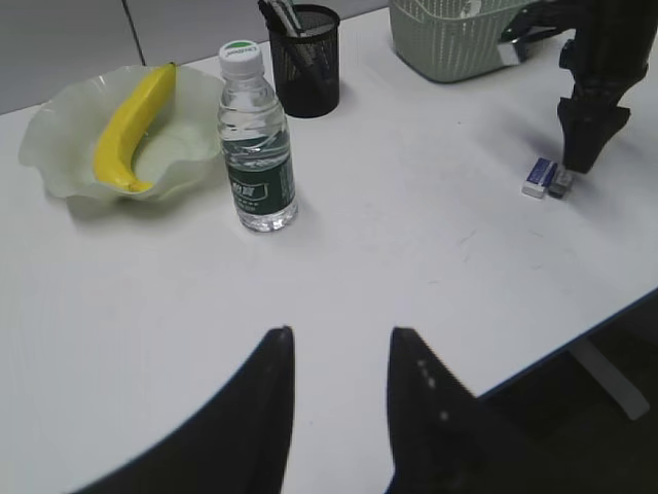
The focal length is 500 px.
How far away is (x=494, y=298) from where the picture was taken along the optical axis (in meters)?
0.425

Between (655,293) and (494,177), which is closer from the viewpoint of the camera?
(655,293)

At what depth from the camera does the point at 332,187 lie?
521mm

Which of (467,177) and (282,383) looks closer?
(282,383)

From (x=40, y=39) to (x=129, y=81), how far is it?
12.3 centimetres

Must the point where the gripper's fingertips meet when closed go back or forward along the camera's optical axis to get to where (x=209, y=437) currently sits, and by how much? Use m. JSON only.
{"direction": "back", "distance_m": 0.046}

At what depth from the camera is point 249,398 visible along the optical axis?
86 mm

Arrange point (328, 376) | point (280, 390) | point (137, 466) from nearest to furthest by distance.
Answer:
point (137, 466) < point (280, 390) < point (328, 376)

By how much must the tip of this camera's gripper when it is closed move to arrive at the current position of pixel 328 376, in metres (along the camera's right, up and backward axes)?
(-0.003, -0.076, -0.263)

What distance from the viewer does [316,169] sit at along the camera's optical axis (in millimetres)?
542

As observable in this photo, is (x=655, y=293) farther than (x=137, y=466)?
Yes

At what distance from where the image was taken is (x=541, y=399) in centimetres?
112.2

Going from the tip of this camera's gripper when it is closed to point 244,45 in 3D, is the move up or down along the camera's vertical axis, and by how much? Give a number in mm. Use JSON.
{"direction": "up", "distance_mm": 170}

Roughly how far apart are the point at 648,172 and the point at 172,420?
50.6 centimetres

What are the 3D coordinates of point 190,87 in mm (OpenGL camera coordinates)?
(-159, 161, -585)

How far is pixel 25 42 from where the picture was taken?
592mm

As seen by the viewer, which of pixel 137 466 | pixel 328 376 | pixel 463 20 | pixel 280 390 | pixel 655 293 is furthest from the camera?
pixel 463 20

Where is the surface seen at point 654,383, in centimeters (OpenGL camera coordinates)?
(72.7, -34.7, -114.1)

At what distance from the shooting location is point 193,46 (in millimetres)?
691

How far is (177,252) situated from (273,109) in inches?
6.48

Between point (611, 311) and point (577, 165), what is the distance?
13.8cm

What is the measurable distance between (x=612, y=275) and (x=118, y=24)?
0.611 meters

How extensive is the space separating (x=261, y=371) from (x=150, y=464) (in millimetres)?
30

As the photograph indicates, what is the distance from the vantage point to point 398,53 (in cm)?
69.1

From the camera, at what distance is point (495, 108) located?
606mm

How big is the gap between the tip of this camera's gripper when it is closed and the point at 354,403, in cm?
26.4

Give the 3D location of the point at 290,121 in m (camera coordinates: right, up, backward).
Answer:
(-0.046, 0.126, -0.601)
